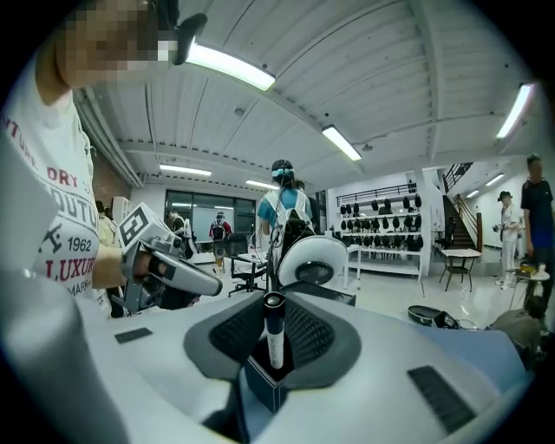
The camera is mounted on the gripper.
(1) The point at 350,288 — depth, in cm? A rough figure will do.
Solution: 209
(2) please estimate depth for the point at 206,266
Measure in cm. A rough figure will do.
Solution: 337
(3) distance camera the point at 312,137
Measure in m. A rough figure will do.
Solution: 2.08
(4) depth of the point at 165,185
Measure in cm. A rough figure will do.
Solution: 311
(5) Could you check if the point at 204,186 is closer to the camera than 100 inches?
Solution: No
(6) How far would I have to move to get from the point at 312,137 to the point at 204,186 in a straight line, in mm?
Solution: 3336
